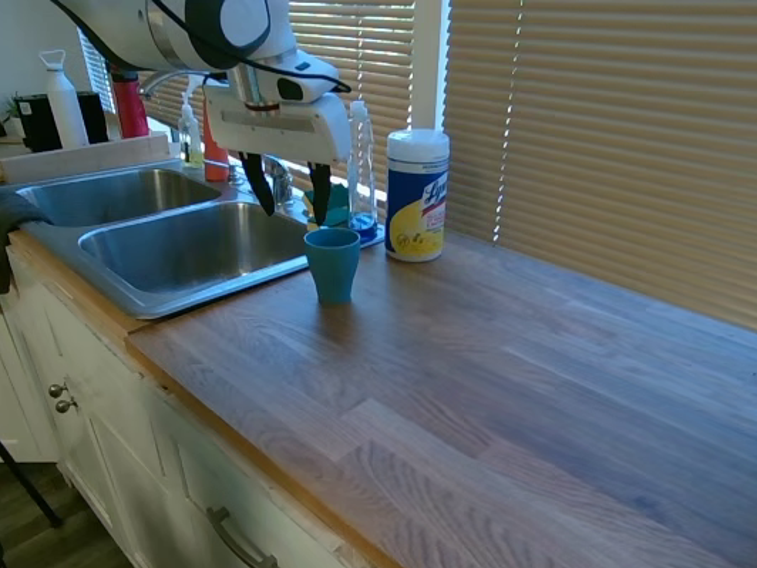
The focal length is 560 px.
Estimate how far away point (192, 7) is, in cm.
50.8
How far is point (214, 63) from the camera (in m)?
0.545
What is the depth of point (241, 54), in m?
0.552
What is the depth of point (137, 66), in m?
0.591
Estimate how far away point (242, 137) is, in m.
0.728
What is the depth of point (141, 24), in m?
0.538
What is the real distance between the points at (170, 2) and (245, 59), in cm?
8.1
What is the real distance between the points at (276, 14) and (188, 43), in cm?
12.3
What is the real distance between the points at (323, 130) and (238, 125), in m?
0.135
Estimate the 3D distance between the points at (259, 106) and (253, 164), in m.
0.105
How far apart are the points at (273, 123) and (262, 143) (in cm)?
3.6
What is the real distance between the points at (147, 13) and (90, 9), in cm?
5.9
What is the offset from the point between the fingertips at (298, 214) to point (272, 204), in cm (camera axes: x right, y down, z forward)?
-3.8, -1.6, 0.8
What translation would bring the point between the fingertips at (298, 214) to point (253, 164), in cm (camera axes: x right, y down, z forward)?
-5.5, -5.9, -3.8
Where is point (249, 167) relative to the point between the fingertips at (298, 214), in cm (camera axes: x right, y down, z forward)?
-6.2, -5.7, -3.1
